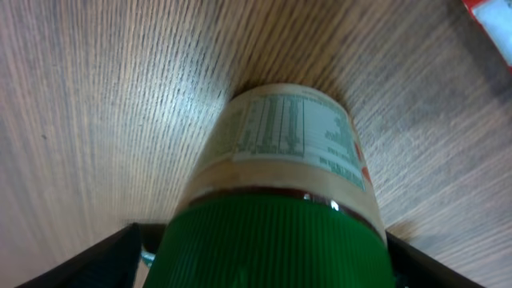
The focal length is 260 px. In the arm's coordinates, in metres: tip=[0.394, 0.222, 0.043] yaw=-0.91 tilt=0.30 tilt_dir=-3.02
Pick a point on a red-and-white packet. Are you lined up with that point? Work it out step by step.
Red-and-white packet: pixel (498, 30)
Where the gripper would land: (270, 145)
Offset right in the image: about 0.070 m
Offset up in the image: about 0.064 m
Image right, in the arm's axes = (cos(yaw), sin(yaw)) = (cos(-0.91), sin(-0.91)) = (0.614, -0.790)
Image up, in the arm's axes = (-sin(yaw), cos(yaw)) = (0.790, 0.614)
Move = offset right * image right + offset up * image up = 0.070 * (0.614, -0.790) + 0.064 * (0.790, 0.614) = (0.094, -0.016) m
Target = tip + move = (0.394, 0.222) + (0.094, -0.016) = (0.488, 0.206) m
Length of the move = sqrt(0.094^2 + (-0.016)^2) = 0.095 m
Lined up (within 0.02 m)? 0.095 >= 0.02, so no
